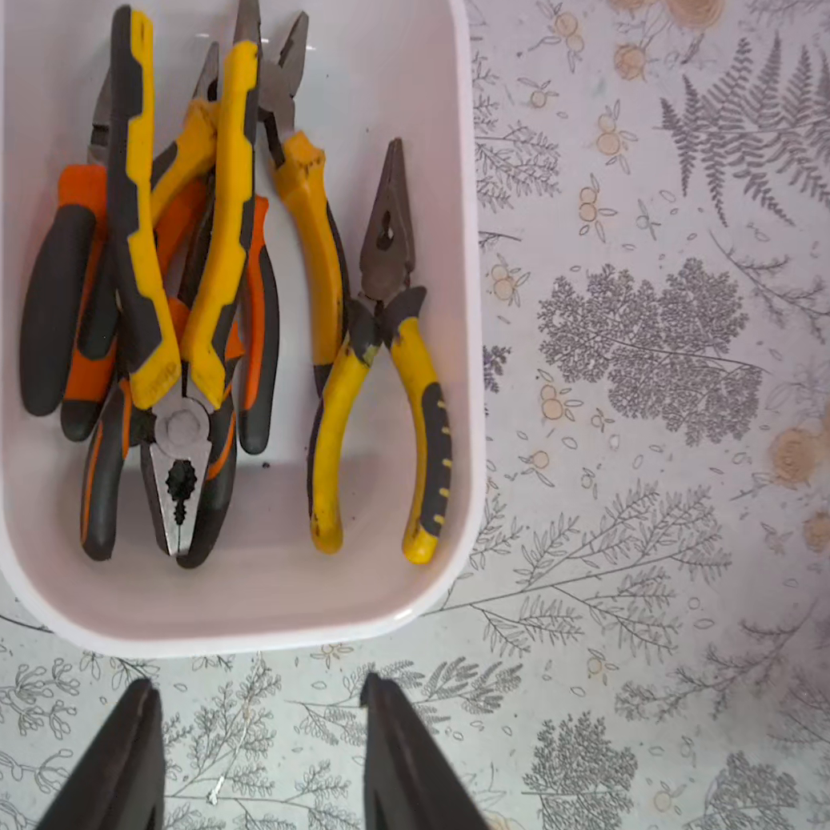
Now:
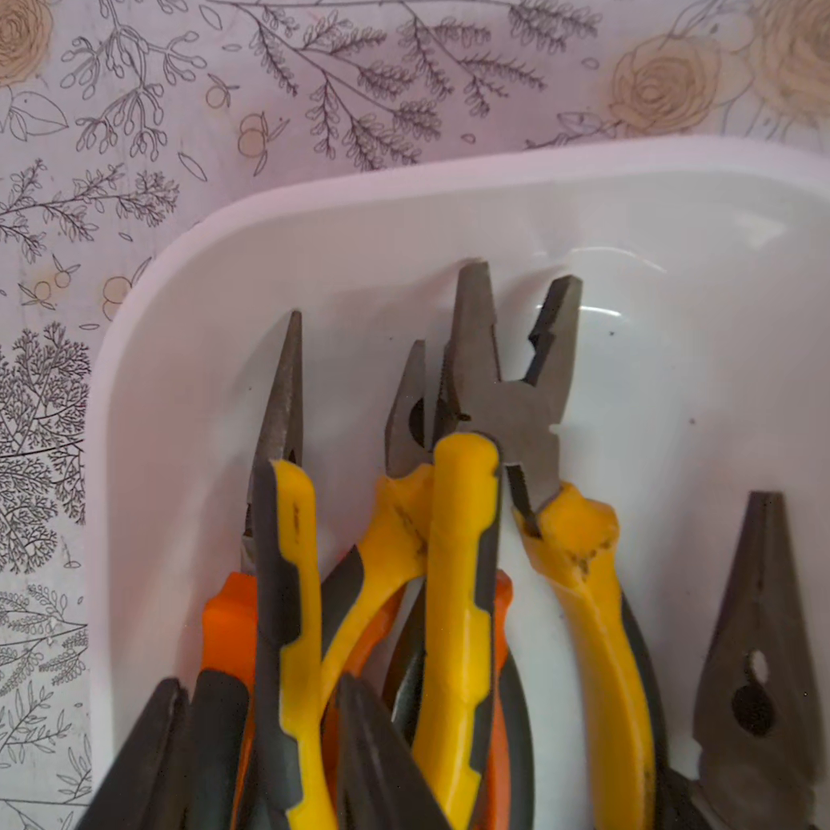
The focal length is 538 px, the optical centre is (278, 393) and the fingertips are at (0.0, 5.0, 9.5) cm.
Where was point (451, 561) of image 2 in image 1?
[230, 110]
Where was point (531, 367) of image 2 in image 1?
[280, 57]
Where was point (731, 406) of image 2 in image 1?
[383, 118]
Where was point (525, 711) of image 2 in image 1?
[274, 280]
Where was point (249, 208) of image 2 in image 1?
out of view
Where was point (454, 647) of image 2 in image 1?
[230, 160]
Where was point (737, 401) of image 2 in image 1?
[386, 113]
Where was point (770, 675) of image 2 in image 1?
[392, 220]
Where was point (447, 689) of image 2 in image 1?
[227, 186]
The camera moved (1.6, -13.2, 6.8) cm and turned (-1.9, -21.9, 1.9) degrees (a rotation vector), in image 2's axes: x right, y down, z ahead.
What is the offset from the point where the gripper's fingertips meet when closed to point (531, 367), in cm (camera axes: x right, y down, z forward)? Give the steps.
Match in image 1: (280, 57)
Lens distortion: small, but non-square pixels can throw off triangulation
Depth ≈ 13.4 cm
Right of the camera = (x − centre x) × depth ÷ focal length = (531 − 278) × 13.4 ÷ 538 = 6.3 cm
Down from the camera = (y − centre y) × depth ÷ focal length = (367 − 393) × 13.4 ÷ 538 = -0.6 cm
Offset = (right, down, depth) − fingertips = (6.3, -0.6, 13.4) − (0.0, 5.0, 9.5) = (6.3, -5.6, 3.9) cm
Between the fingers? no
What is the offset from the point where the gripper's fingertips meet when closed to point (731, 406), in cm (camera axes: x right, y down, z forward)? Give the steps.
Match in image 1: (383, 118)
Lens distortion: small
Corrected for the turn = (383, 118) rotated by (1.9, 21.9, -1.9) degrees = (619, 38)
Shift in y = 38 − 406 = -368 px
Pixels from centre = 38 − 393 = -355 px
Depth = (focal length × move down − pixels from centre × move ahead) ÷ shift = (538 × (-13.2) − (-355) × 6.8) ÷ (-368) = (-7101.6 − (-2414)) ÷ (-368) = -4687.6 ÷ (-368) = 12.7 cm
Right of the camera = (x − centre x) × depth ÷ focal length = (731 − 278) × 12.7 ÷ 538 = 10.7 cm
Down from the camera = (y − centre y) × depth ÷ focal length = (406 − 393) × 12.7 ÷ 538 = 0.3 cm
Offset = (right, down, depth) − fingertips = (10.7, 0.3, 12.7) − (0.0, 5.0, 9.5) = (10.7, -4.7, 3.2) cm
Between the fingers? no
